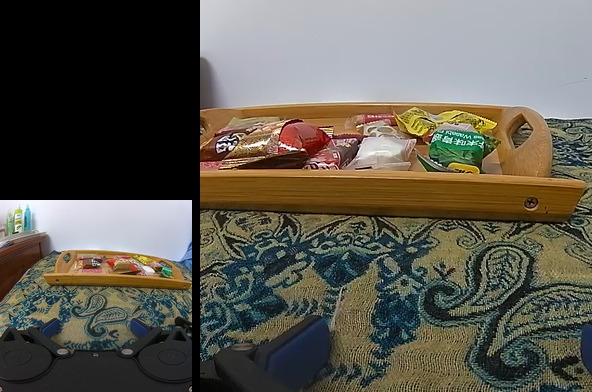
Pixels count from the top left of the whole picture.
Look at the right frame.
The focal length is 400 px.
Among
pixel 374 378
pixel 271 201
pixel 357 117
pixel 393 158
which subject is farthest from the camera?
pixel 357 117

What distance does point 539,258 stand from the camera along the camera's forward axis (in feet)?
0.625

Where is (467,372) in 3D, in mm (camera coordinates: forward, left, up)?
(132, -24, -62)

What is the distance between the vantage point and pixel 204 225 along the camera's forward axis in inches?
9.39

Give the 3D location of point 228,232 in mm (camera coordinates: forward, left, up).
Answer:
(228, 101, -20)

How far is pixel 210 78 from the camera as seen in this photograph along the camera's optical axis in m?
0.698

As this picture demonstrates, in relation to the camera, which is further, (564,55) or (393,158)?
(564,55)

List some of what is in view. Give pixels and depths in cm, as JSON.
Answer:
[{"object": "white packet", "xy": [383, 151], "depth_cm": 27.3}, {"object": "green packet", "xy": [461, 147], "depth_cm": 25.2}, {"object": "bamboo tray", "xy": [331, 195], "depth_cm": 23.8}]

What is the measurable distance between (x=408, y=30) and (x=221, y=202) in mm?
471

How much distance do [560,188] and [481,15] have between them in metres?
0.472

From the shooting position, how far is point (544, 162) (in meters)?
0.236

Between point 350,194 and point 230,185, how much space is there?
82 mm

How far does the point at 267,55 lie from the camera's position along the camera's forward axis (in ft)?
2.186

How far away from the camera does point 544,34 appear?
1.910ft

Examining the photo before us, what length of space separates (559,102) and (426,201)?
48.8 centimetres

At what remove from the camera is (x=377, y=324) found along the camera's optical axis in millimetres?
158

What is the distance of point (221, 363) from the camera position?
0.076 meters

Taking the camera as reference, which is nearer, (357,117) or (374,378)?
(374,378)
